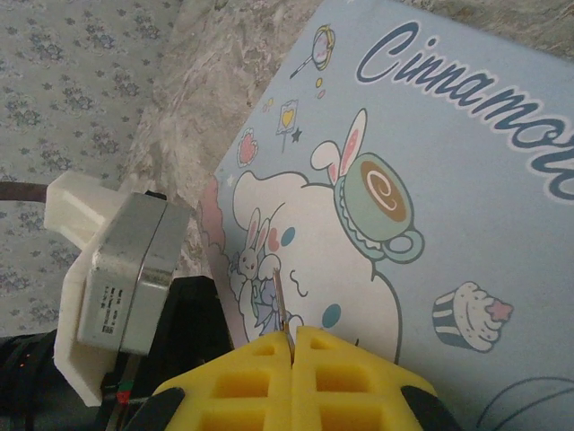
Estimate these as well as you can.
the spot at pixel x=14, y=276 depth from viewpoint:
62 cm
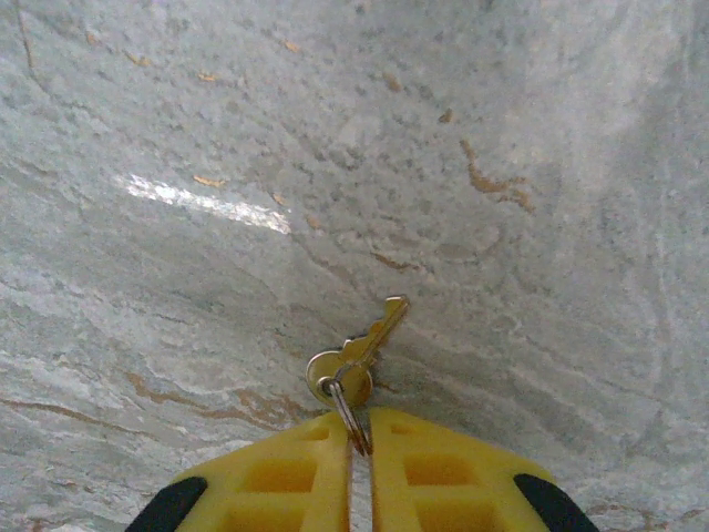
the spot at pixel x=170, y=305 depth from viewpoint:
9 cm
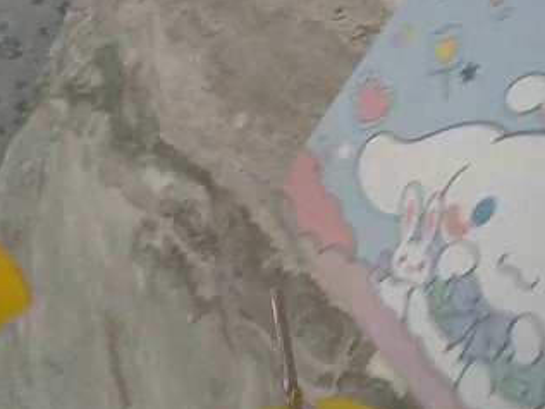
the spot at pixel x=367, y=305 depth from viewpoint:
18 cm
